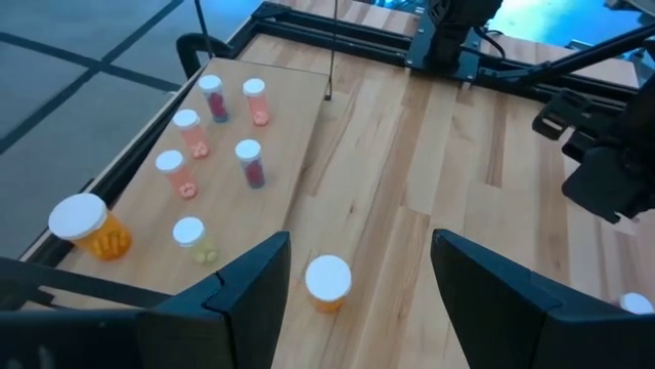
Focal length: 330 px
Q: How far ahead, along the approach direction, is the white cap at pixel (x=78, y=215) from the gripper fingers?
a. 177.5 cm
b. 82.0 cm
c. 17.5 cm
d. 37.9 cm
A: c.
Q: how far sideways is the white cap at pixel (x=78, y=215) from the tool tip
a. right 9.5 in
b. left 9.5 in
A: b.
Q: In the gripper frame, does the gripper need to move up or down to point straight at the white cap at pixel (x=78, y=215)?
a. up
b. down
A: b.
